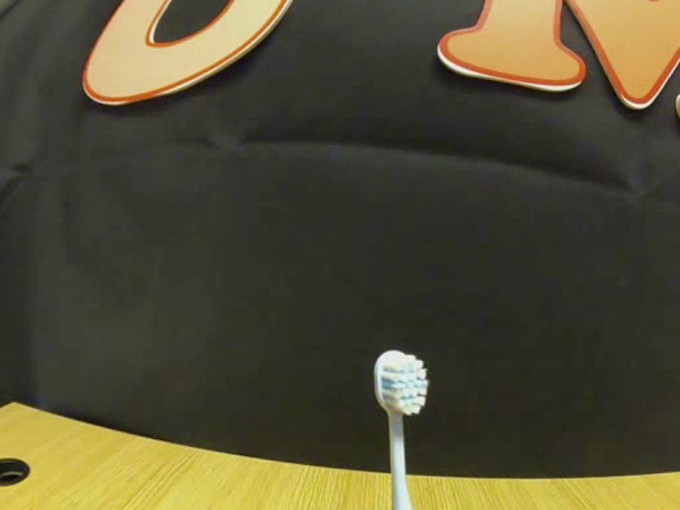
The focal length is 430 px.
Using depth, how far is the point at (x=260, y=92) from the point at (x=237, y=447)?
=> 15.1 inches
Tell me how far into the scene the point at (x=260, y=92) sits, measured from the camera.
=> Maybe 13.9 inches.
What depth does the camera see the point at (x=156, y=261) at?
=> I'd estimate 14.8 inches.
Let me know the depth of the point at (x=607, y=405).
=> It's roughly 12.3 inches from the lens.
Tell me if the point at (x=254, y=253) is beyond 30 inches from the camera. Answer yes or no.
=> no
